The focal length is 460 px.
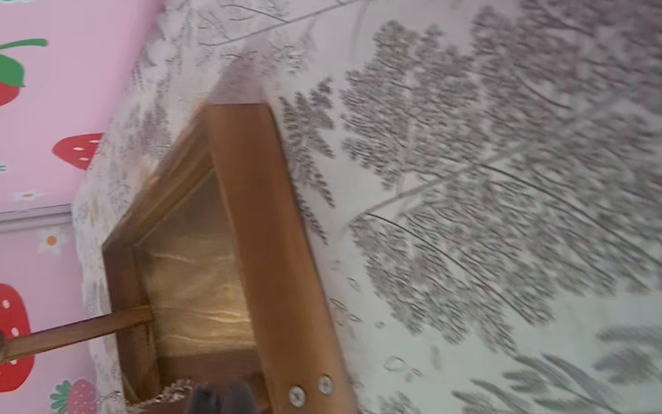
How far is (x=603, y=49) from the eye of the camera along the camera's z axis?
0.416 feet

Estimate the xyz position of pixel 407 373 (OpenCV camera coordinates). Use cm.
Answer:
(2.5, 5.7, 19.2)

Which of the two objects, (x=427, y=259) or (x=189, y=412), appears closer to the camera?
(x=189, y=412)

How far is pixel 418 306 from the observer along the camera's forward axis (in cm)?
18.4

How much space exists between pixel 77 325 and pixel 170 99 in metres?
0.22

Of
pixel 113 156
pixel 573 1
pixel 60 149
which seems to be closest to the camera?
pixel 573 1

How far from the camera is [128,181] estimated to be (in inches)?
18.77

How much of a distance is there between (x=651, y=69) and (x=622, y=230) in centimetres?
3.6

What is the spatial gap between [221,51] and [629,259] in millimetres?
223

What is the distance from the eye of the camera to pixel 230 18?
0.855 ft

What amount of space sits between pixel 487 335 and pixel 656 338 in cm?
4.3

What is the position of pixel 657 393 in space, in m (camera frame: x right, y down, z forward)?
(0.072, 0.039, 0.133)

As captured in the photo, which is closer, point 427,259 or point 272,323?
point 427,259

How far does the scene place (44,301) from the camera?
793mm

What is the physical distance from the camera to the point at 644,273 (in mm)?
130

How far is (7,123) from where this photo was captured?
0.48 m

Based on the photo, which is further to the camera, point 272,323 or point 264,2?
point 264,2

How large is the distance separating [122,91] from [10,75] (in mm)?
127

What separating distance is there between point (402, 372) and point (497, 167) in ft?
0.28

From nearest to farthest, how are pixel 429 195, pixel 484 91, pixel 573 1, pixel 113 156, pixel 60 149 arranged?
pixel 573 1 → pixel 484 91 → pixel 429 195 → pixel 113 156 → pixel 60 149

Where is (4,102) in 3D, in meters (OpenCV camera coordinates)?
(-0.369, -0.109, 0.441)

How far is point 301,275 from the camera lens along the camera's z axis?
0.731ft

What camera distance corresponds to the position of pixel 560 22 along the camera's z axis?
13.2cm
